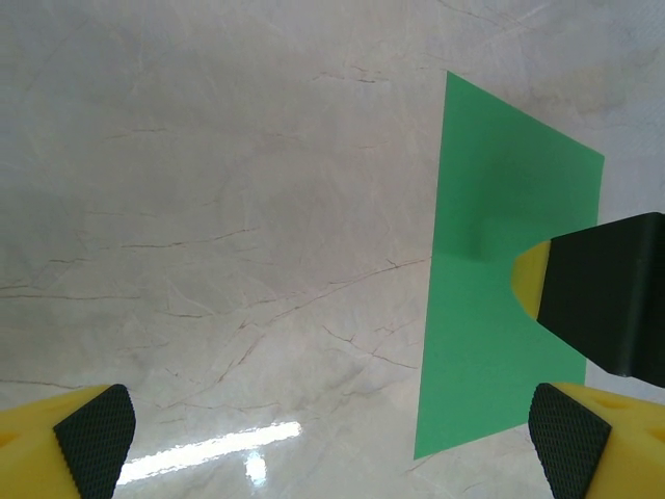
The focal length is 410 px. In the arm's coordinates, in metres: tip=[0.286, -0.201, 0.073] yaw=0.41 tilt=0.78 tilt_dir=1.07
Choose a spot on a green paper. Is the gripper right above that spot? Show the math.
Green paper: pixel (521, 184)
Spot straight below the gripper: (226, 355)
Offset right in the picture ≈ 0.186 m
Offset up in the picture ≈ 0.073 m
Picture right, in the arm's axes = (cos(yaw), sin(yaw)) = (cos(0.41), sin(0.41)) = (0.917, 0.399)
Picture up, in the arm's axes = (-sin(yaw), cos(yaw)) = (-0.399, 0.917)
Move = offset right × picture right + offset up × picture up = 0.186 × (0.917, 0.399) + 0.073 × (-0.399, 0.917) = (0.141, 0.141) m
New position = tip + move = (0.286, -0.201) + (0.141, 0.141) = (0.427, -0.060) m
Distance to move = √(0.141² + 0.141²) = 0.199 m
Lined up (within 0.02 m)? 0.199 ≥ 0.02, so no
